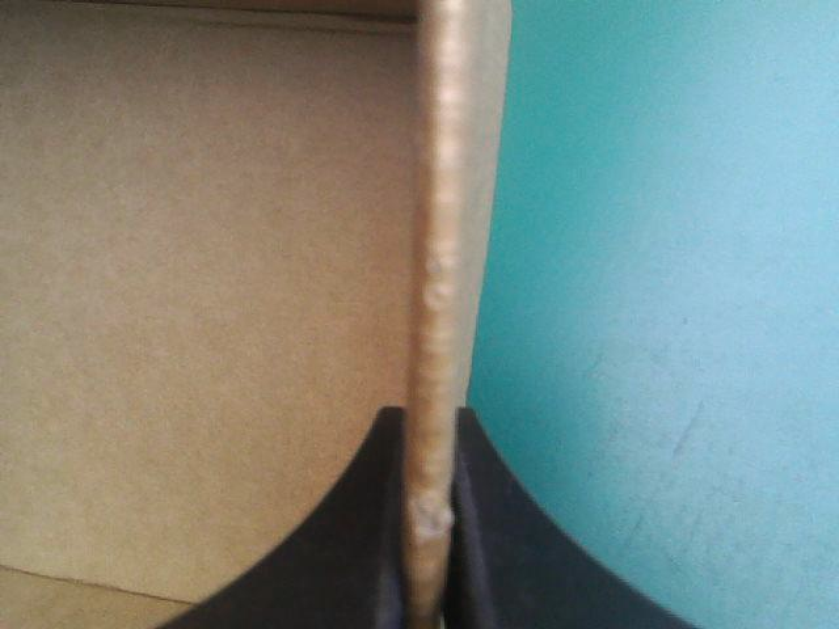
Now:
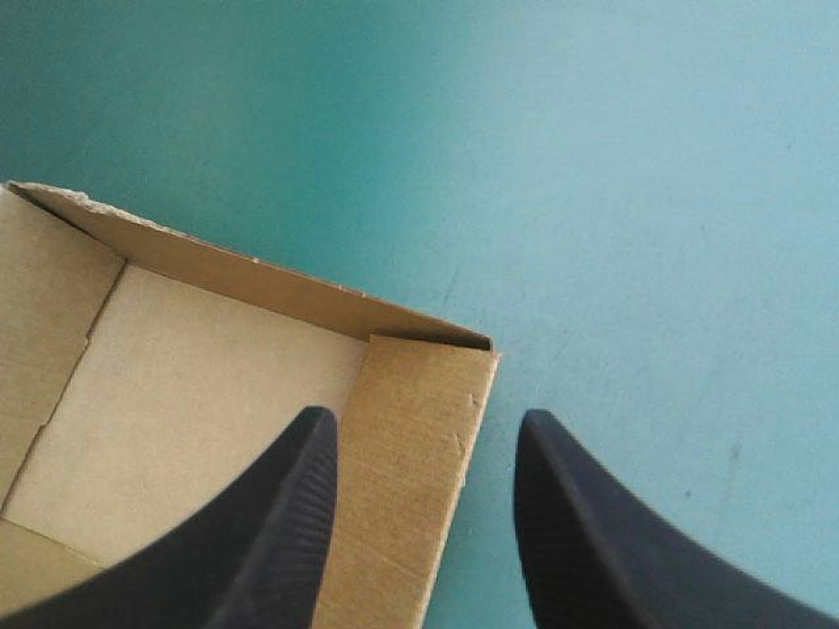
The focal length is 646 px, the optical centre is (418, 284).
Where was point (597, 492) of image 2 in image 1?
on the gripper
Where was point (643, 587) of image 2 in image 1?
on the gripper
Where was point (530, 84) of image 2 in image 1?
out of view
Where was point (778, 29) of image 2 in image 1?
out of view
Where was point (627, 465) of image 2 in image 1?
out of view
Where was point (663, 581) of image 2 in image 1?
on the gripper
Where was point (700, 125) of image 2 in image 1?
out of view
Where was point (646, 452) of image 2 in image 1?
out of view
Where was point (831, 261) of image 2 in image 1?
out of view
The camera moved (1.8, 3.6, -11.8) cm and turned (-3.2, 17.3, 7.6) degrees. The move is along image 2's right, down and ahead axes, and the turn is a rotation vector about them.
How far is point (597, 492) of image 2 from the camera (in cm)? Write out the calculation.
In image 1: it moves with the camera, so can't triangulate
Depth ≈ 8.9 cm
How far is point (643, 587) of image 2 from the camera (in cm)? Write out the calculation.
In image 1: it moves with the camera, so can't triangulate
Depth ≈ 6.7 cm
